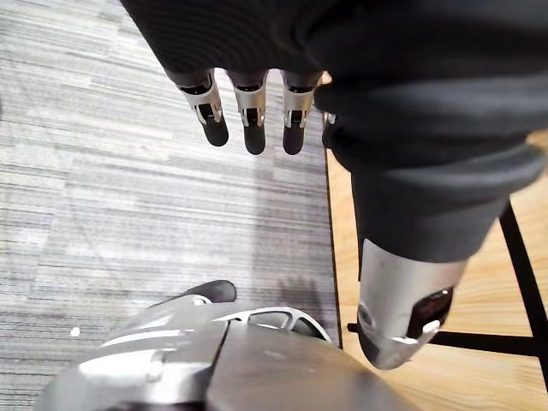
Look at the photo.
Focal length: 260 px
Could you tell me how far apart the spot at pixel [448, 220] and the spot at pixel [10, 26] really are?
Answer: 1075 mm.
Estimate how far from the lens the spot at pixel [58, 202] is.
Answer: 564 mm.
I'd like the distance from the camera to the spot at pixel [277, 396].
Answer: 110 mm.
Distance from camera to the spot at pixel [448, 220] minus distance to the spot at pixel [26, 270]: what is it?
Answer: -453 mm.
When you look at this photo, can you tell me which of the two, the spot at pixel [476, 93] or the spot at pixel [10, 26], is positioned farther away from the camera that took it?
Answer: The spot at pixel [10, 26].
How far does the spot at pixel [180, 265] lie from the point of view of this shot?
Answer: 587 mm.
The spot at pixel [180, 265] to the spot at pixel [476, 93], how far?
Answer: 618 mm.
